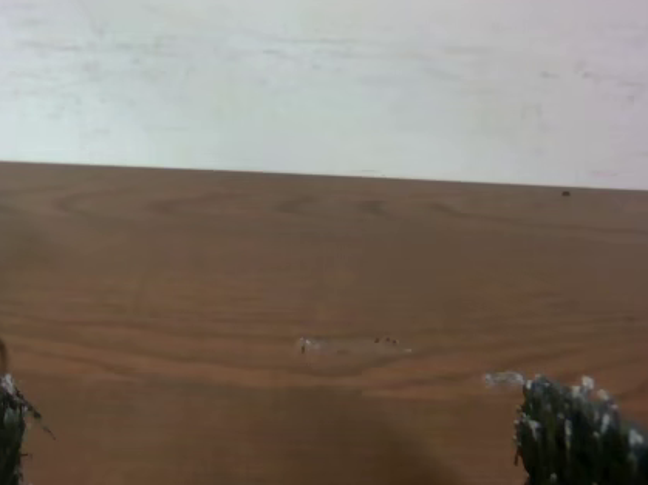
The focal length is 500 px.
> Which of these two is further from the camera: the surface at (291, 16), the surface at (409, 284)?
surface at (291, 16)
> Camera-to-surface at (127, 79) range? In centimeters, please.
54.5
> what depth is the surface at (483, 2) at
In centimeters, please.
53.8
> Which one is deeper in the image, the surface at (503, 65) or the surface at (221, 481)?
surface at (503, 65)
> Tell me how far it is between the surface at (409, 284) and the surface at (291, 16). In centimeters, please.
30.8
